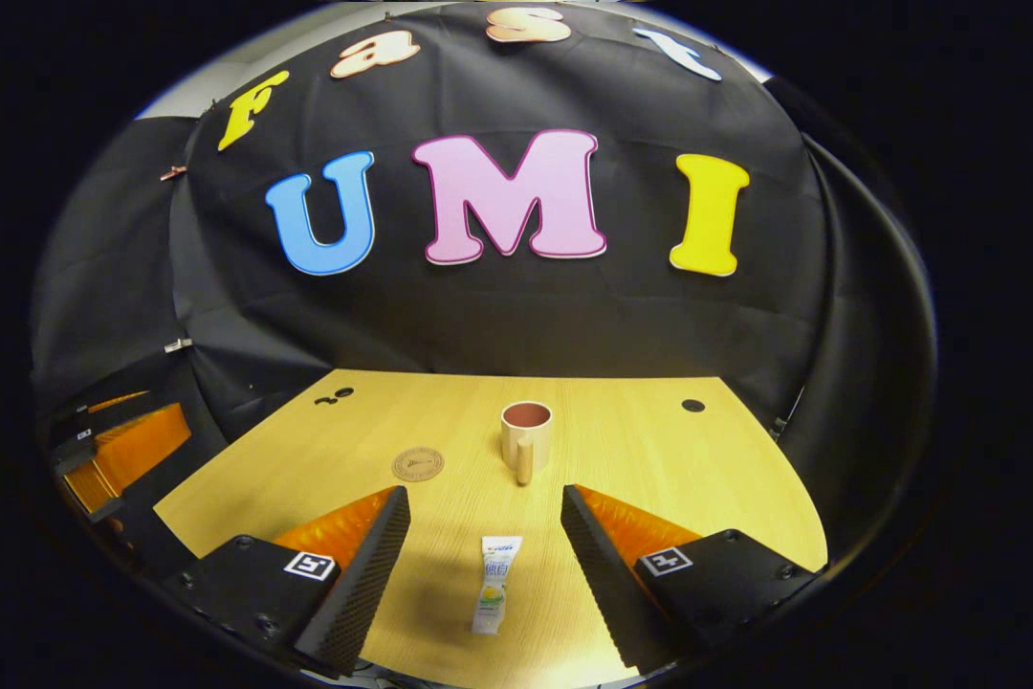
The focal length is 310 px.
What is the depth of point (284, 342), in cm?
82.5
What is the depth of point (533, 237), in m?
0.546
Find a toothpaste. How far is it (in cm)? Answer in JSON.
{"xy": [496, 584], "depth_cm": 25.2}
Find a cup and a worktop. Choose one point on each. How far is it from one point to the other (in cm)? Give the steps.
Cup: at (526, 433), depth ~ 40.6 cm
Worktop: at (680, 478), depth ~ 35.5 cm
Gap across the image ~ 25.5 cm
Depth gap = 40.6 - 35.5 = 5.1 cm
Total distance = sqrt(gap across the image**2 + depth gap**2) = sqrt(25.5**2 + 5.1**2) = 26.0 cm
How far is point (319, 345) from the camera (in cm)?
82.7
